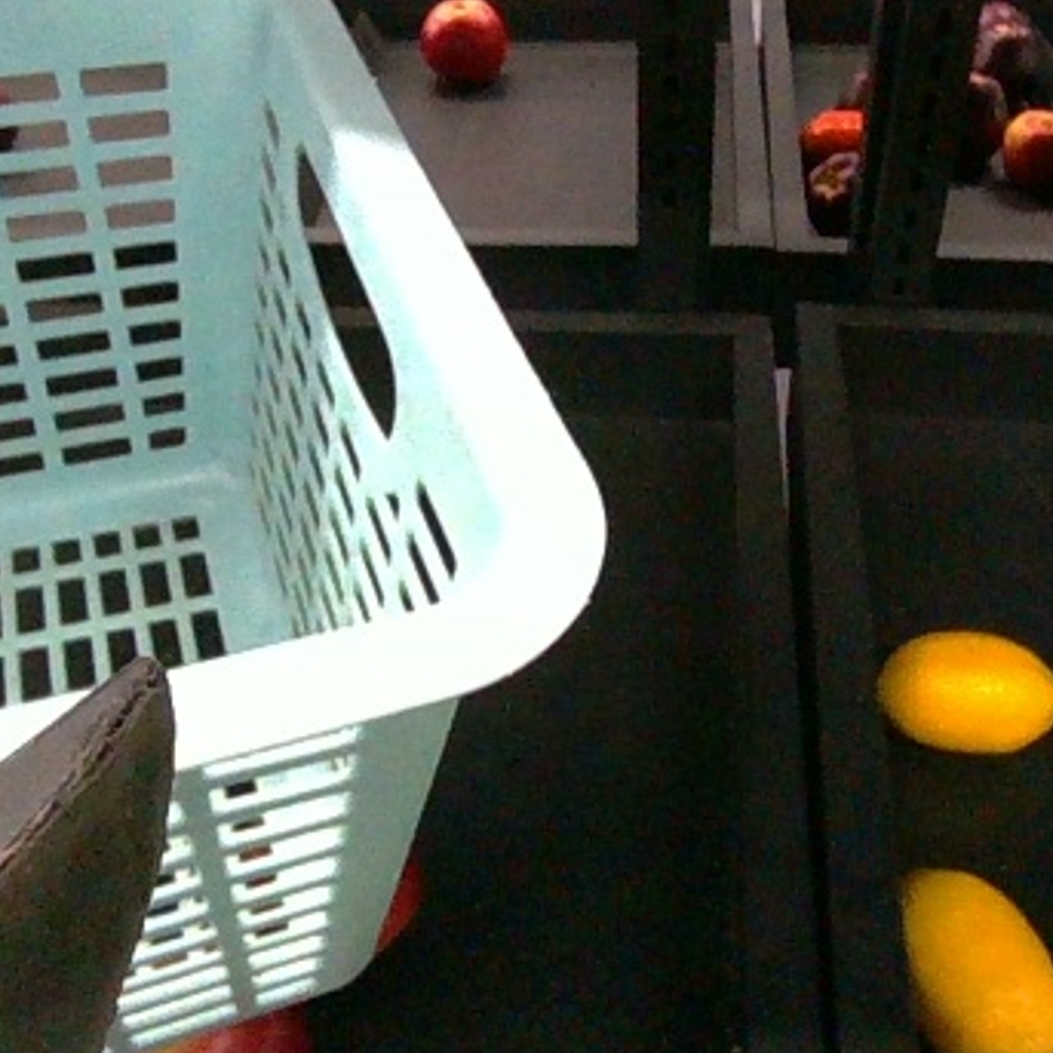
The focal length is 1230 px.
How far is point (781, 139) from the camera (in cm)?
115.2
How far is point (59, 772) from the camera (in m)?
0.08
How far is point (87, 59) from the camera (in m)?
0.37
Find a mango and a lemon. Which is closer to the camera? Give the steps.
Mango: at (983, 971), depth ≈ 46.1 cm
Lemon: at (971, 692), depth ≈ 57.8 cm
Comparison: 46.1 < 57.8
Closer to the camera: mango
